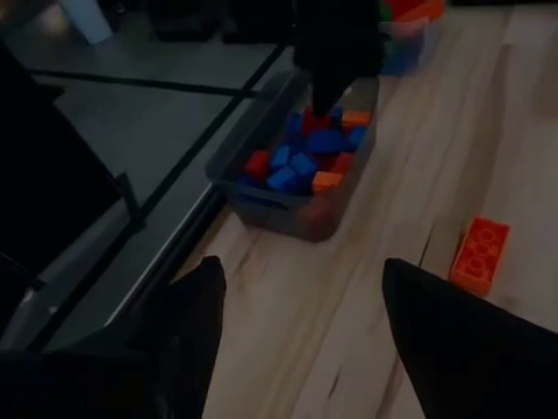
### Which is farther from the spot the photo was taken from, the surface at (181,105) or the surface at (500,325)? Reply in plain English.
It's the surface at (181,105).

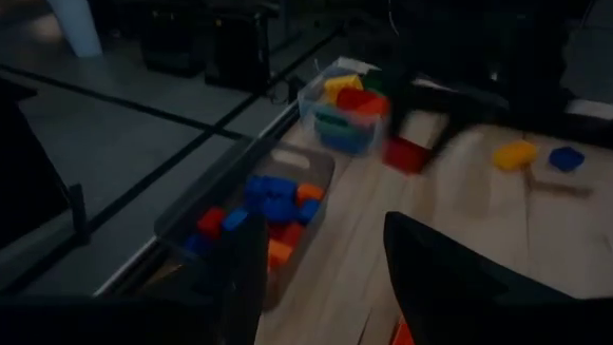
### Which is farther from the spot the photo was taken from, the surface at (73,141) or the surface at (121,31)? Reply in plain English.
It's the surface at (121,31).

